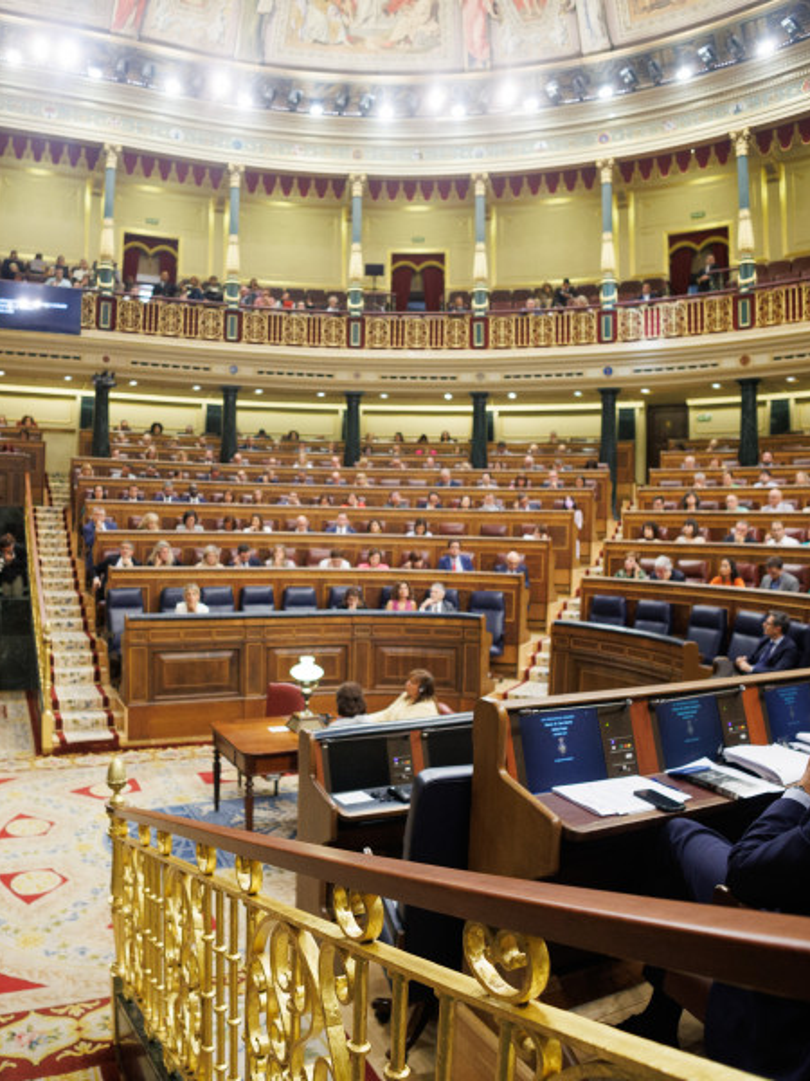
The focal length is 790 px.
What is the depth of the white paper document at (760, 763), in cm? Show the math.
Endpoints: (724, 748), (802, 774)
Real size ≈ 32.1 cm
Size in pixels = √((802 - 724)² + (774 - 748)²) = 82 px
Distance from the camera = focal length · real size / size in pixels = 790 · 32.1 / 82 = 309.3 cm
